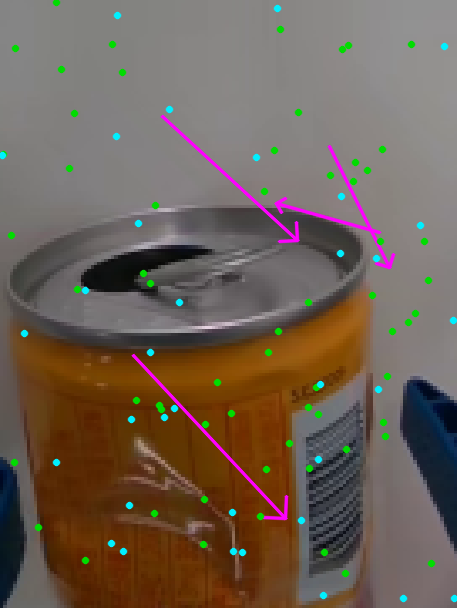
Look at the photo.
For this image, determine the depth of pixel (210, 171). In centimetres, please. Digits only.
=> 12.7
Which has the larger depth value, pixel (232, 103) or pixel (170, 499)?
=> pixel (232, 103)
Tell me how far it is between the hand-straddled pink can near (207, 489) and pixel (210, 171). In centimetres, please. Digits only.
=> 6.2
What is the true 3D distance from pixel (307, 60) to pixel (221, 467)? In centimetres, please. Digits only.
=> 7.7
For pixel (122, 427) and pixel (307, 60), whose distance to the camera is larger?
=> pixel (307, 60)
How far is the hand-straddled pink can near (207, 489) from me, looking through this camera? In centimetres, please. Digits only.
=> 8.7
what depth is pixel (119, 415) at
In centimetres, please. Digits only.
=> 8.4
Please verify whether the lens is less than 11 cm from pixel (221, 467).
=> yes
